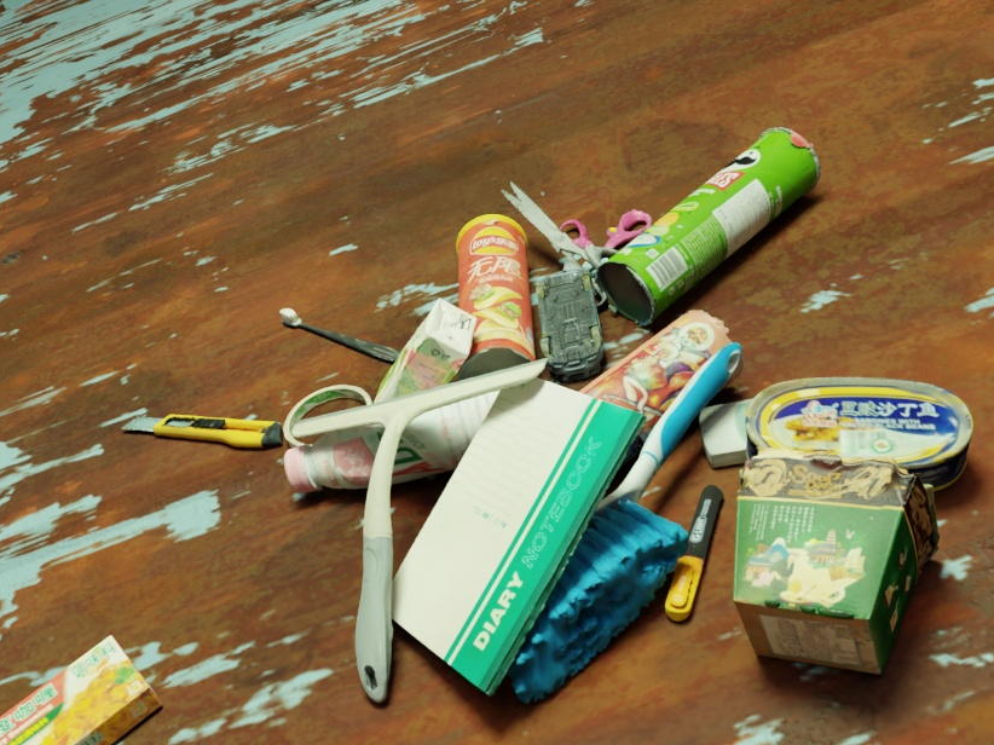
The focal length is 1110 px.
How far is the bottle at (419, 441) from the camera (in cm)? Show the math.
Edges: (282, 463), (489, 412)
Physical size across the view ≈ 17.9 cm
Size in the image = √((489 − 282)² + (463 − 412)²) = 213 px
Distance = focal length × physical size / size in the image = 1110 × 17.9 / 213 = 93.3 cm
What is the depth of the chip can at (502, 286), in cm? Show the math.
Edges: (495, 213), (497, 370)
Physical size across the view ≈ 14.5 cm
Size in the image = √((497 − 495)² + (370 − 213)²) = 157 px
Distance = focal length × physical size / size in the image = 1110 × 14.5 / 157 = 102.5 cm
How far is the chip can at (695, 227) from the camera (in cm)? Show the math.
Edges: (611, 307), (809, 142)
Physical size across the view ≈ 23.7 cm
Size in the image = √((809 − 611)² + (307 − 142)²) = 258 px
Distance = focal length × physical size / size in the image = 1110 × 23.7 / 258 = 102.0 cm
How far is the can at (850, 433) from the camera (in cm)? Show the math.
Edges: (750, 402), (970, 443)
Physical size across the view ≈ 15.8 cm
Size in the image = √((970 − 750)² + (443 − 402)²) = 224 px
Distance = focal length × physical size / size in the image = 1110 × 15.8 / 224 = 78.3 cm
